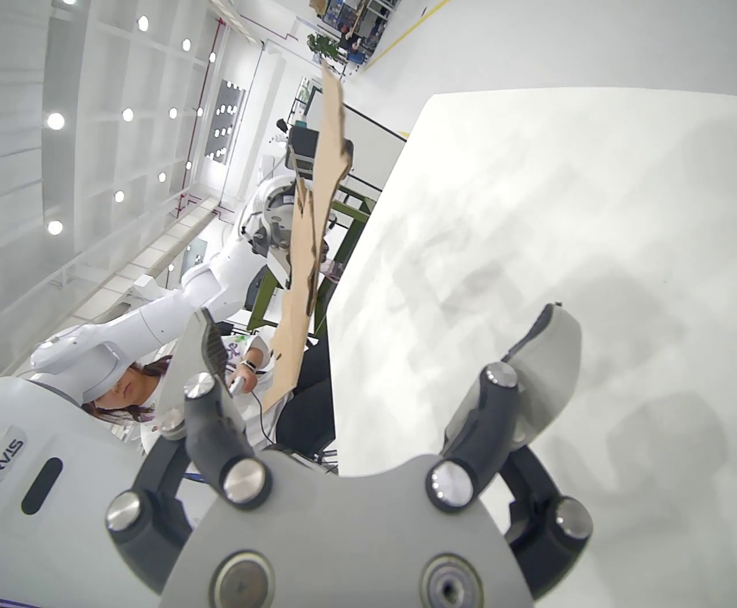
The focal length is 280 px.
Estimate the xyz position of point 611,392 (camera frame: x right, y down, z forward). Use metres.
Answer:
(0.154, 0.067, 0.160)

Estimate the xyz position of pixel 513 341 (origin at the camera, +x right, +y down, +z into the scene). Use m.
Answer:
(0.131, 0.048, 0.237)

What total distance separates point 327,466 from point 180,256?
6.20 meters

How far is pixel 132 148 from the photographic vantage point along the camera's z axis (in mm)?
4652

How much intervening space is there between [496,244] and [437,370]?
154mm

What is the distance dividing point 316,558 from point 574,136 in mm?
328

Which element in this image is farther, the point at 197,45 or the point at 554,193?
the point at 197,45

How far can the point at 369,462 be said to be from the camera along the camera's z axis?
0.39 metres

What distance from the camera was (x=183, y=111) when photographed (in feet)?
18.03

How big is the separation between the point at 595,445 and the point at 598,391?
34mm

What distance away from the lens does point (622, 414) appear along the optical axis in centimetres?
15.1

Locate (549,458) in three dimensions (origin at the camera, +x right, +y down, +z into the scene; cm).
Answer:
(12.9, 12.0, 18.1)

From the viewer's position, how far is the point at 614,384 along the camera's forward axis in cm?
16.0

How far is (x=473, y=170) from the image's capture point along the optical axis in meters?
0.36

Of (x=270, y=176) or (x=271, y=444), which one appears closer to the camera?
(x=270, y=176)

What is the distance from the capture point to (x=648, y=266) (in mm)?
161

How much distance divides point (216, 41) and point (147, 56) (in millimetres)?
1699

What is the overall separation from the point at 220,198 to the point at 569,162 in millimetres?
7200

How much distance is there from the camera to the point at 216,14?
515.4cm

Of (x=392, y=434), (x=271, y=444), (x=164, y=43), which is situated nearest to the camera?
(x=392, y=434)

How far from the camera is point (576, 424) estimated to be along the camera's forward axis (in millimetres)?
173

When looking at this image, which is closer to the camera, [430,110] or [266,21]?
[430,110]

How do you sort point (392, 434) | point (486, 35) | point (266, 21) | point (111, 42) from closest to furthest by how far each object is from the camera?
point (392, 434), point (486, 35), point (111, 42), point (266, 21)
